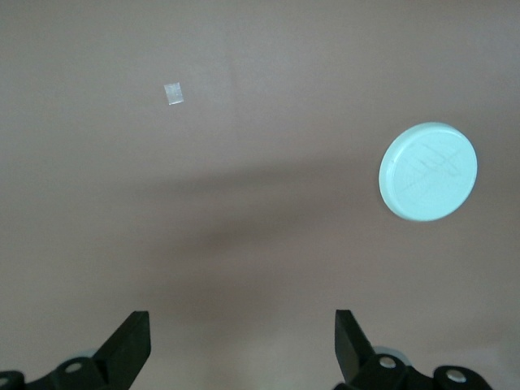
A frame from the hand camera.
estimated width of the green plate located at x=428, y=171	7 in.
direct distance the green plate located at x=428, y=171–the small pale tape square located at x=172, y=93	18 in.
